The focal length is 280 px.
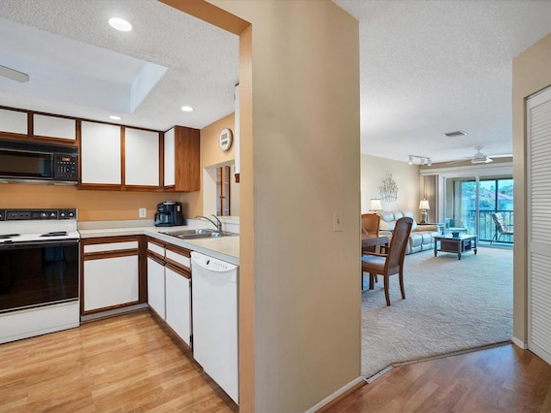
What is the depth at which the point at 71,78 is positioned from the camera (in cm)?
278

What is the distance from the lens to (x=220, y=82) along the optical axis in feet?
7.65

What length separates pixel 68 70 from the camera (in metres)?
2.73

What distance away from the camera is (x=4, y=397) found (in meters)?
1.79

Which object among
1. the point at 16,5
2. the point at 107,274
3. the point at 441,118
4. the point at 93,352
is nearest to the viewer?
the point at 16,5

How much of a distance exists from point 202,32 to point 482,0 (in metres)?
1.65

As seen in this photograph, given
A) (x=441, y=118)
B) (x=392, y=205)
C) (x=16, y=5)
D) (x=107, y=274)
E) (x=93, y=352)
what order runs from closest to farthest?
1. (x=16, y=5)
2. (x=93, y=352)
3. (x=107, y=274)
4. (x=441, y=118)
5. (x=392, y=205)

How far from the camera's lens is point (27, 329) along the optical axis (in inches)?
101

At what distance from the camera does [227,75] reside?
220 cm

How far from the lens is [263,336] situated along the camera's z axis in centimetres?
133

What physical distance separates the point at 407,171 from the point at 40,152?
8.36 m

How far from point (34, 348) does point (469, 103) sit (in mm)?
4999

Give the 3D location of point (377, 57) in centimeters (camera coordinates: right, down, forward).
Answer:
(82, -118, 220)

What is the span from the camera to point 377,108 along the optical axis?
3397mm

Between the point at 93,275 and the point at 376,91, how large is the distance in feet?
11.3

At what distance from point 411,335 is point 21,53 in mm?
4195

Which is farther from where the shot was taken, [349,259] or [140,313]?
[140,313]

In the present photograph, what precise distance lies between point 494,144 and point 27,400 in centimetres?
753

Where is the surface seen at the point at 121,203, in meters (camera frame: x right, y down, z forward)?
(-1.97, -0.04, 3.66)

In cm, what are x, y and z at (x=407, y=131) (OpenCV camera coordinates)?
(222, -126, 460)

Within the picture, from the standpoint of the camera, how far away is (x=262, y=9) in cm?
135

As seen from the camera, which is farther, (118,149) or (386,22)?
(118,149)

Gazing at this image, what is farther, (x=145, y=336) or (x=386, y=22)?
(x=145, y=336)
